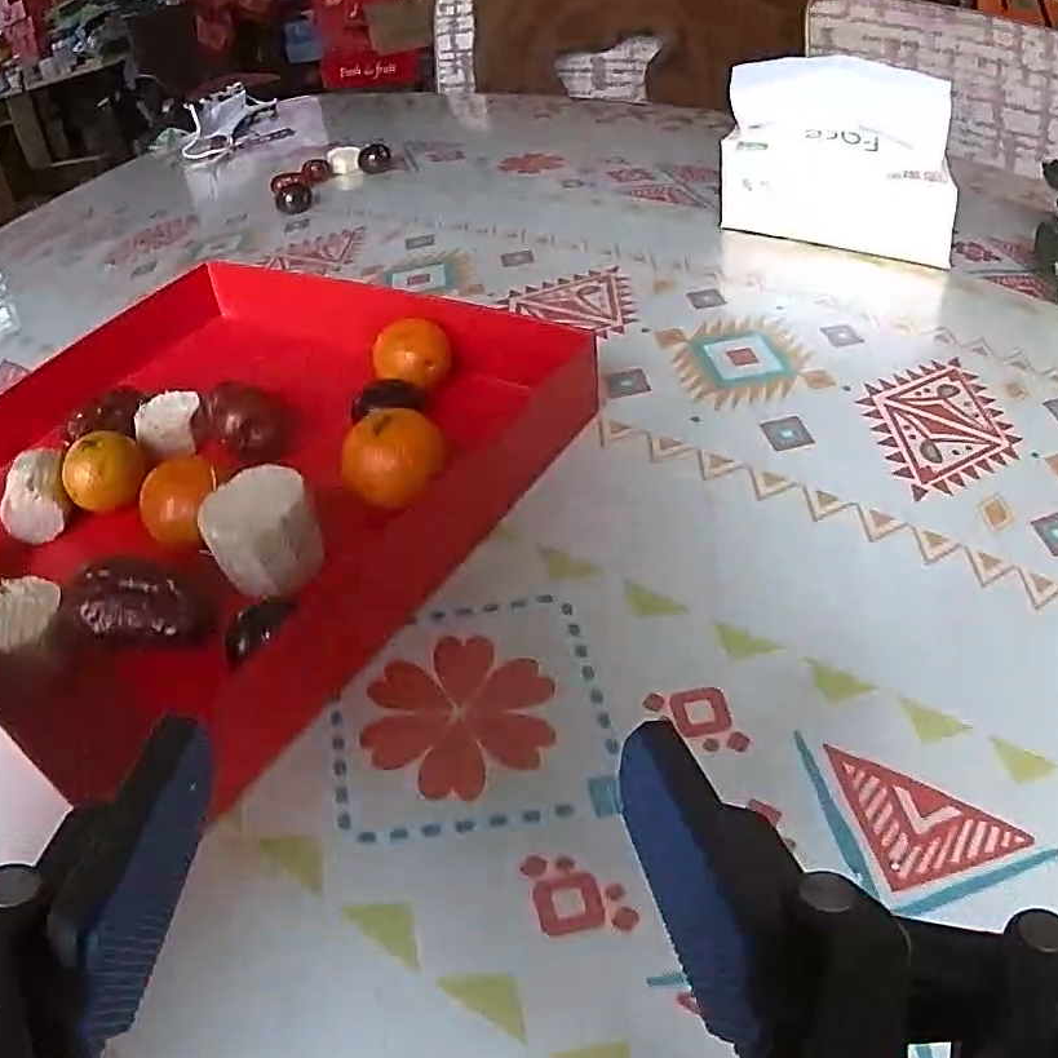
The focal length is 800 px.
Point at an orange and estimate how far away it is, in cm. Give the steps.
Pixel: (393, 452)
Edge pixels: (354, 492), (428, 418)
Size in pixels = √((428 - 354)² + (492 - 418)²) = 105 px
Actual size ≈ 3.4 cm
Distance = focal length × actual size / size in pixels = 800 × 3.4 / 105 = 25.9 cm
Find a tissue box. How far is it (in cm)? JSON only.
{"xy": [829, 154], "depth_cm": 35.4}
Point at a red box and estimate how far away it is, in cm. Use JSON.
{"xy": [313, 656], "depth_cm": 20.8}
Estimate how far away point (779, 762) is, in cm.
18.0
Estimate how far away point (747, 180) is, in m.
0.382
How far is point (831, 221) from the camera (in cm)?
37.0
